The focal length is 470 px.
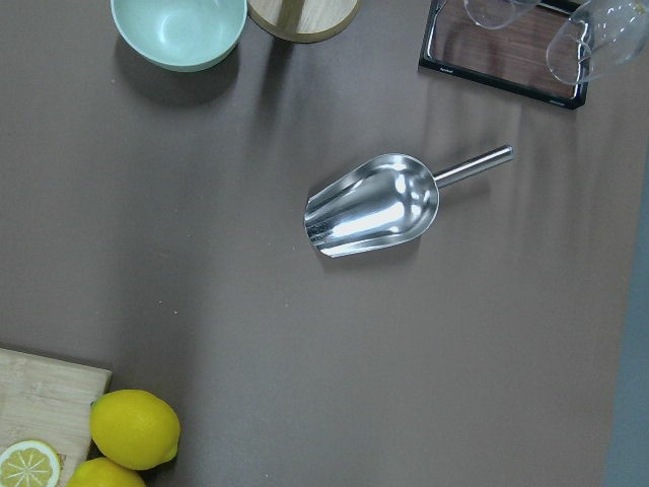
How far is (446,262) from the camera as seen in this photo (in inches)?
21.71

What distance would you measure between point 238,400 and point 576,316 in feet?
1.35

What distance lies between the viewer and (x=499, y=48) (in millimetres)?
580

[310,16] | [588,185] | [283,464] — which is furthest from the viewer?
[588,185]

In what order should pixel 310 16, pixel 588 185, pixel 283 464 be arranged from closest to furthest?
pixel 283 464
pixel 310 16
pixel 588 185

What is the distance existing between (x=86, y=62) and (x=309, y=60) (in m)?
0.25

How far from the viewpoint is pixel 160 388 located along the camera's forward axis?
492 mm

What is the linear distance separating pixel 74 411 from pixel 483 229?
483 millimetres

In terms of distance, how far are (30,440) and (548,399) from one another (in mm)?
557

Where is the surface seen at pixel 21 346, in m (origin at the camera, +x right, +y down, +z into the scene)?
(-0.310, 0.106, 0.477)

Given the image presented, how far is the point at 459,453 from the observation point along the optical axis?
1.743 feet

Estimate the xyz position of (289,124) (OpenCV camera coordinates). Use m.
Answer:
(-0.042, -0.136, 0.540)

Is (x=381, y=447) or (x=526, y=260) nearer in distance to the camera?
(x=381, y=447)

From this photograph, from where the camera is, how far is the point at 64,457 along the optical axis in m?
0.46

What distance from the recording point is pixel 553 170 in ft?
1.91

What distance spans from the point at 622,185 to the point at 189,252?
0.54 metres

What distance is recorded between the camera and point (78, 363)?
482 mm

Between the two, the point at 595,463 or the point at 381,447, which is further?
the point at 595,463

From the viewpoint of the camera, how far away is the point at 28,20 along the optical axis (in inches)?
20.06

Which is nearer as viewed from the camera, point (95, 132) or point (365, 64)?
point (95, 132)

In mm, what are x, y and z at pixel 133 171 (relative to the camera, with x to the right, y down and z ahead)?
(-209, -76, 510)

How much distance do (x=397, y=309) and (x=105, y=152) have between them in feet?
1.20

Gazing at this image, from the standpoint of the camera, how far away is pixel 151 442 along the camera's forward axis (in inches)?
17.06
